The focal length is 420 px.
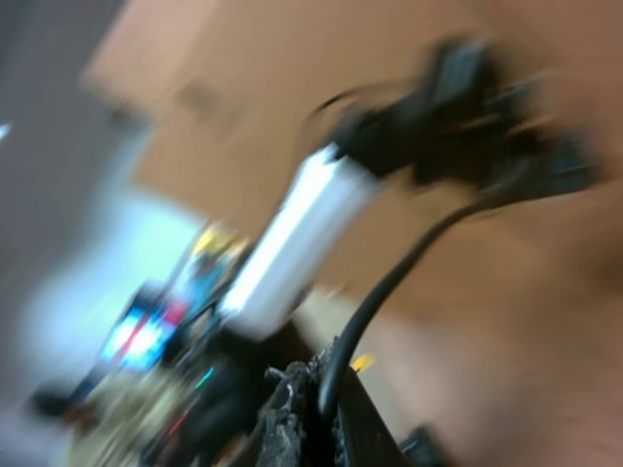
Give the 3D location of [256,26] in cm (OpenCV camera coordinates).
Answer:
(-7.1, -26.8, 54.6)

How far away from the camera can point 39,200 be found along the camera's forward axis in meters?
3.21

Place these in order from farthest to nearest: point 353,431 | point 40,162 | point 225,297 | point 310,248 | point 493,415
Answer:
point 40,162, point 493,415, point 225,297, point 310,248, point 353,431

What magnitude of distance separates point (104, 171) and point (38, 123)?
1.783 ft

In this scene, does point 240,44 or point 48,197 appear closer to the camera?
point 240,44

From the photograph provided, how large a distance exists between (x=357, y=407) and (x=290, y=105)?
54.7 cm

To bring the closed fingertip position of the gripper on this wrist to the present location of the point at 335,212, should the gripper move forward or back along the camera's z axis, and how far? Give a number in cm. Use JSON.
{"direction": "forward", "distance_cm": 25.9}

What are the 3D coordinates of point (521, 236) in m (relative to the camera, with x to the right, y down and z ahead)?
(0.335, 0.005, 0.656)

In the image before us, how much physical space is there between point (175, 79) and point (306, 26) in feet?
0.61

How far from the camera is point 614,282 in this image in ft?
1.62

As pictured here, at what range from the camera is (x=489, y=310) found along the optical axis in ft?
2.10

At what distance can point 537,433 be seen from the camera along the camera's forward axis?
1.592ft

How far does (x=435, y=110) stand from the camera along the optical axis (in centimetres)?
34.4

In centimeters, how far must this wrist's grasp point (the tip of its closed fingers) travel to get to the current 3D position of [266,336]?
31.0

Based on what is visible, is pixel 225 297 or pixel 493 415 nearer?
pixel 225 297

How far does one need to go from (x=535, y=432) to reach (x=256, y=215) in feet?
1.48

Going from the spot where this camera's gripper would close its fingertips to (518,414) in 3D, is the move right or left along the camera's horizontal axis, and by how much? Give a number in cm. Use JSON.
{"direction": "right", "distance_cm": 25.7}

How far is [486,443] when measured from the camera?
0.54 m

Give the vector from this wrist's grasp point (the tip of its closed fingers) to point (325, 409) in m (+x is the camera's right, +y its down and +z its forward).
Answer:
(-0.002, -0.005, -0.024)

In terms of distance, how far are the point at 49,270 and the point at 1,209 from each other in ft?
1.81

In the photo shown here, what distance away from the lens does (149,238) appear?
3343mm

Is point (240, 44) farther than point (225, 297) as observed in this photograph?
Yes

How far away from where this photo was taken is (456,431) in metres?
0.58

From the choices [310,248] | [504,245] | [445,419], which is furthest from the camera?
[504,245]

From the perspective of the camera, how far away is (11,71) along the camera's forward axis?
9.856 feet

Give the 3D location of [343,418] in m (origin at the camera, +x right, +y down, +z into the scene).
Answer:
(0.005, 0.030, 0.067)

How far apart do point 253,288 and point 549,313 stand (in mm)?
413
